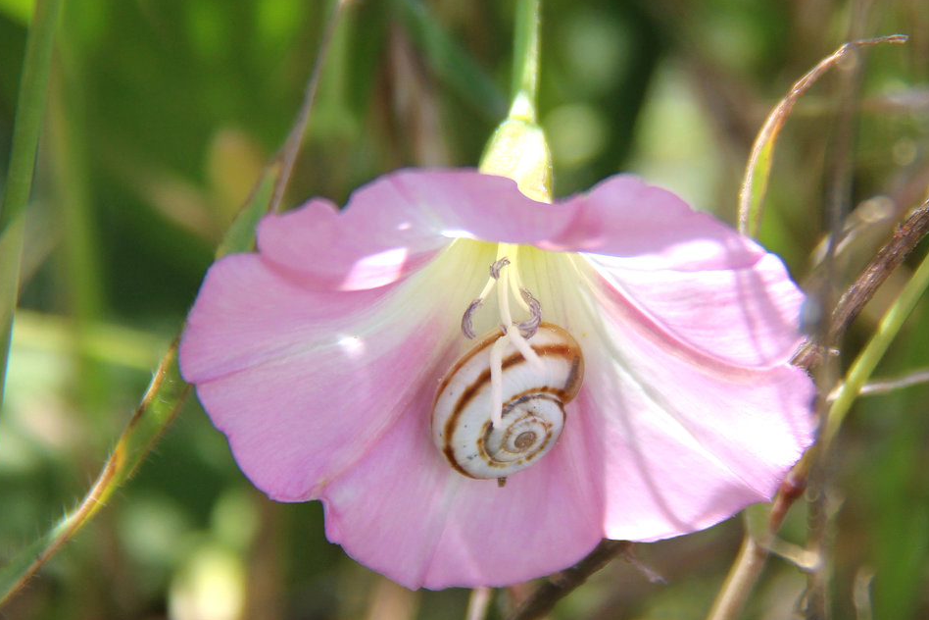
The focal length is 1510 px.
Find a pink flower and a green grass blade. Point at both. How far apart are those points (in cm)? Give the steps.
Pink flower: at (397, 335), depth ≈ 8.9 cm
Green grass blade: at (126, 444), depth ≈ 7.8 cm
Offset across the image ≈ 1.4 cm
Depth offset = 8.9 - 7.8 = 1.1 cm
Total distance = √(offset across the image² + depth offset²) = √(1.4² + 1.1²) = 1.8 cm
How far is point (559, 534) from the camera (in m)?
0.09
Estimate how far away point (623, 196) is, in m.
0.07
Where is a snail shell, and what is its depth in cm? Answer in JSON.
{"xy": [518, 409], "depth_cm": 8.3}
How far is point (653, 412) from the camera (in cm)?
8.8
